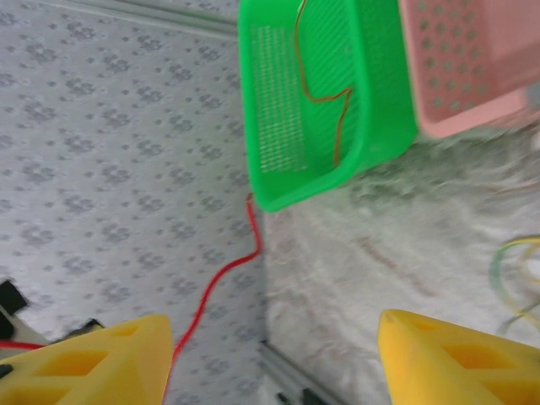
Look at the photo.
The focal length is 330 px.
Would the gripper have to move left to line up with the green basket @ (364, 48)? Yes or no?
no
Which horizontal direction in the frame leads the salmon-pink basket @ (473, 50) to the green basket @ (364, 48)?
left
